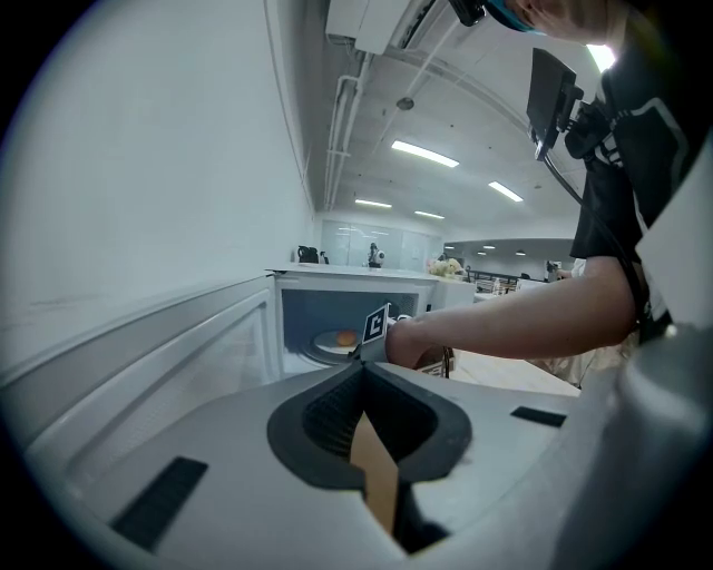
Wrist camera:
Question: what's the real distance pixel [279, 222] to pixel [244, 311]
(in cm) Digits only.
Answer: 144.3

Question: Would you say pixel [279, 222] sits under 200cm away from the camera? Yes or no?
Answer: Yes.

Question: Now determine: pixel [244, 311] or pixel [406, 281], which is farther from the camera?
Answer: pixel [406, 281]

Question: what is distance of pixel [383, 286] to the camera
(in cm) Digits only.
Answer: 32.5

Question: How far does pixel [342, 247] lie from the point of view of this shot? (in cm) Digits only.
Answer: 545.3

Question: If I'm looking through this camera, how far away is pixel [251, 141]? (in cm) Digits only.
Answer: 58.2

